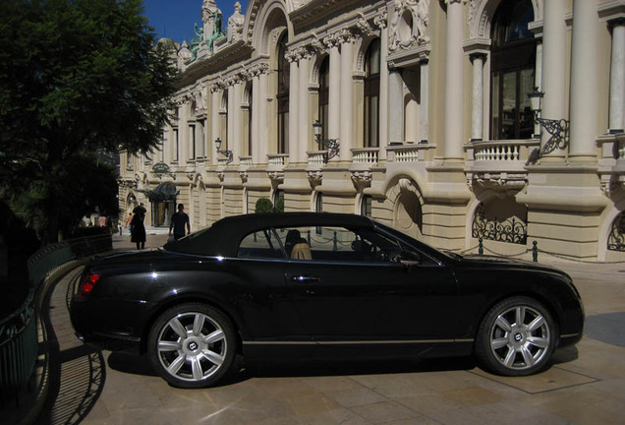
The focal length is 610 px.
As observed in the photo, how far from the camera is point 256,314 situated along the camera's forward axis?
18.3 feet

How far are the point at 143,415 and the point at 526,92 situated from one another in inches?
599

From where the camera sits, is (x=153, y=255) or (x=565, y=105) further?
(x=565, y=105)

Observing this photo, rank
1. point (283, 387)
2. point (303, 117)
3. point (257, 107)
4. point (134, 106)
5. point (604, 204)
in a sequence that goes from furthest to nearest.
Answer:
point (257, 107) > point (303, 117) > point (134, 106) > point (604, 204) > point (283, 387)

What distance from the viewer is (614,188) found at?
1414 cm

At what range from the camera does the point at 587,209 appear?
14.3m

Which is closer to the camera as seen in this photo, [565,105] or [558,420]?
[558,420]

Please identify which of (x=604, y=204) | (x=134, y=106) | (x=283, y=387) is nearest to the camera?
(x=283, y=387)

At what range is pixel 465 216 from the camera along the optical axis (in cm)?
1864

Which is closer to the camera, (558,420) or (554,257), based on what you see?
(558,420)

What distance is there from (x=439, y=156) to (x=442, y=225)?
7.24ft

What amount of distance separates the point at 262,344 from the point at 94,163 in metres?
22.3

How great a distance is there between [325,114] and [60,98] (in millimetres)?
14909

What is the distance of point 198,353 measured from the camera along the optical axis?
5.56 meters

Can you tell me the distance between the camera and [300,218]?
6098 millimetres

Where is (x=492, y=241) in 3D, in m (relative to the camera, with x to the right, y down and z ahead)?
(5.25, 0.84, 17.77)

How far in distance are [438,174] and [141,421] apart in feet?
49.8

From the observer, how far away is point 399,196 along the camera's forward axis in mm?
20781

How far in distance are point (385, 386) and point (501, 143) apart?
12.5 m

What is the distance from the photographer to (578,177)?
47.6ft

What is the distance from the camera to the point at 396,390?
18.3 ft

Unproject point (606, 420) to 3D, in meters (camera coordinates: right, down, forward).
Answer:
(2.32, 1.64, 4.81)

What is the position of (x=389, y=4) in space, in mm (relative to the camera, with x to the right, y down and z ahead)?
(2697, -7267, 21328)
